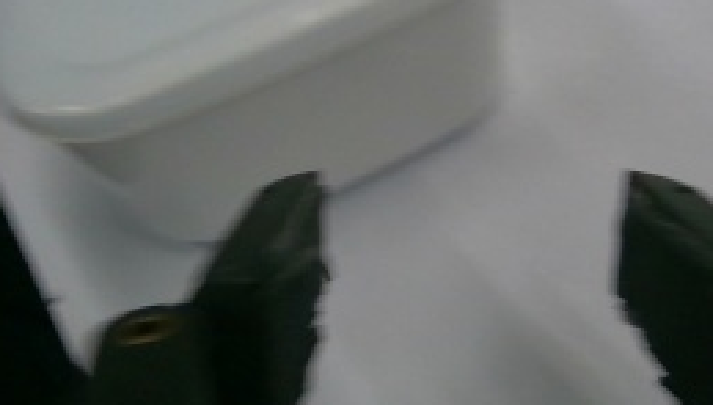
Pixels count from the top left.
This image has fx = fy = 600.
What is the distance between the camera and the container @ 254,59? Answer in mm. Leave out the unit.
145
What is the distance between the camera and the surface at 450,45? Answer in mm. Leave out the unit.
164
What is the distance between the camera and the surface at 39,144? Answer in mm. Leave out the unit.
225
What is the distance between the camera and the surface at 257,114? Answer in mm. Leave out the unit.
159
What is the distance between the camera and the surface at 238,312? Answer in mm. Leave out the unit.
67
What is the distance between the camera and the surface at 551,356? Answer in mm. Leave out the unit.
143
